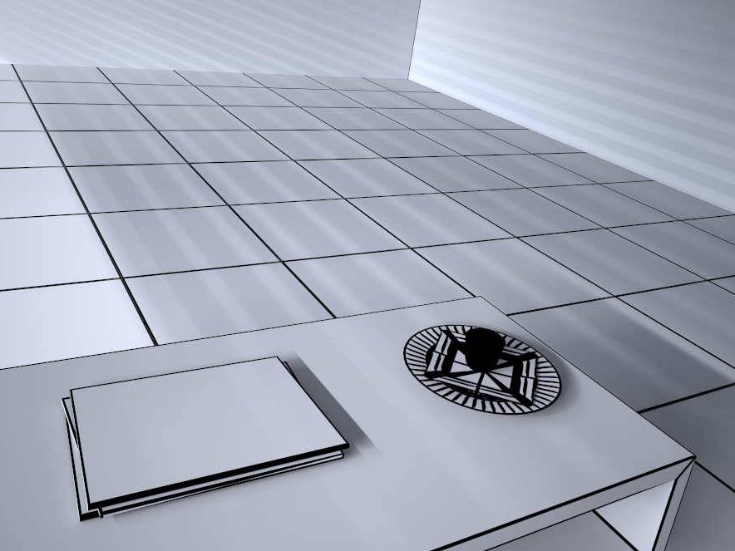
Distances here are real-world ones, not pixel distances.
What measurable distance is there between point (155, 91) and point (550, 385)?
169 inches

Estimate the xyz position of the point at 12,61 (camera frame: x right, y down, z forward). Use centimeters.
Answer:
(-263, -157, 524)

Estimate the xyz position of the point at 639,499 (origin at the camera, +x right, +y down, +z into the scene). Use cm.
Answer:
(53, 44, 151)

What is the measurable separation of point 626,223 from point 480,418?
2769 millimetres

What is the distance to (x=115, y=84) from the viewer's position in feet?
16.8

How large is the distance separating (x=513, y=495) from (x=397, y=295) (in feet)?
4.95

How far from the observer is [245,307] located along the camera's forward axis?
2.49 metres

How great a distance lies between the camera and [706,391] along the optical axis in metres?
2.44

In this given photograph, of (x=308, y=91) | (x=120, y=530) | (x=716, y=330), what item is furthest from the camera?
(x=308, y=91)

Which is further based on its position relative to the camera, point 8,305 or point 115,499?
point 8,305

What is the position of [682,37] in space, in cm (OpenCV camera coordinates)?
(198, -148, 446)

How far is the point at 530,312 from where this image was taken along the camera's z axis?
2.77m

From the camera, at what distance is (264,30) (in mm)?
6087

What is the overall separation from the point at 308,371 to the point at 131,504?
47 centimetres

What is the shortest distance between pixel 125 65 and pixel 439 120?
2.53m

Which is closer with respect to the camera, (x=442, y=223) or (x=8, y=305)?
(x=8, y=305)

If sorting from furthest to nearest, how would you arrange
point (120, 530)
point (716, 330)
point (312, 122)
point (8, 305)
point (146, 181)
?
point (312, 122), point (146, 181), point (716, 330), point (8, 305), point (120, 530)

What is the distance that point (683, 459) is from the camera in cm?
141

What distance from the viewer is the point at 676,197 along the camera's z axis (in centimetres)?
449

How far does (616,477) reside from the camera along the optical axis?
1.34m

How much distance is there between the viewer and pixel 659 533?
4.88ft

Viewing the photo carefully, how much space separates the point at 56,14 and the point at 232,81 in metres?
1.39

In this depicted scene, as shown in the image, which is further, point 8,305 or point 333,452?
point 8,305
